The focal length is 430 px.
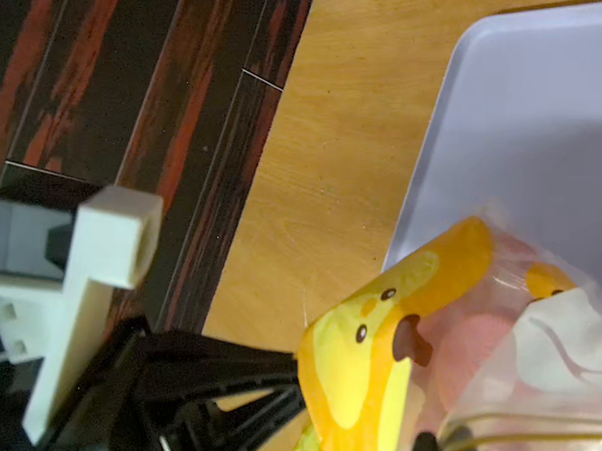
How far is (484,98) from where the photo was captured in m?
0.349

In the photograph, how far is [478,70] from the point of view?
14.23 inches

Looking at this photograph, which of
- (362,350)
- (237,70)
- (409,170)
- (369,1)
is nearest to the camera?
(362,350)

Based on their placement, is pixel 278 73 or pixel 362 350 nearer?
pixel 362 350

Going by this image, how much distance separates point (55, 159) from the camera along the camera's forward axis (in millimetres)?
703

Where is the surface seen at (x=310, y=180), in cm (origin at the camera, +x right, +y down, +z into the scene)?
(1.8, -5.5, 58.1)

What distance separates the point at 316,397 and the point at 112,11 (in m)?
0.675

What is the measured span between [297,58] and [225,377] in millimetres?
584

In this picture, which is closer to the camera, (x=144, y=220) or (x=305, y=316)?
(x=144, y=220)

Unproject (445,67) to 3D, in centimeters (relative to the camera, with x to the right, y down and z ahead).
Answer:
(14.3, -14.9, 40.7)

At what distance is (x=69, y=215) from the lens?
0.171 meters

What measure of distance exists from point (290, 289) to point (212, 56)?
397 millimetres

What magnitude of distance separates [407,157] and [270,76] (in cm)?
43.5

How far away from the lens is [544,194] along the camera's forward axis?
28.0 centimetres

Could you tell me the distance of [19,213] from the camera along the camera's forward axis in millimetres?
171

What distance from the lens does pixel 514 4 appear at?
13.71 inches

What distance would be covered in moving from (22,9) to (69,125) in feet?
0.443

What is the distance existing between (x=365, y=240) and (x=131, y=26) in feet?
1.555

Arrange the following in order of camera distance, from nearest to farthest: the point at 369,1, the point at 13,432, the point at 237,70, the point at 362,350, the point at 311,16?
the point at 362,350 → the point at 13,432 → the point at 369,1 → the point at 311,16 → the point at 237,70

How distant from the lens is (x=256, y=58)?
30.65 inches

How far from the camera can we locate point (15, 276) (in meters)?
0.178

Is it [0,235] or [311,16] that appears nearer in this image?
[0,235]

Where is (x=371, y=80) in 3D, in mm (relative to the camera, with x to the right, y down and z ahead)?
(87, -165, 516)
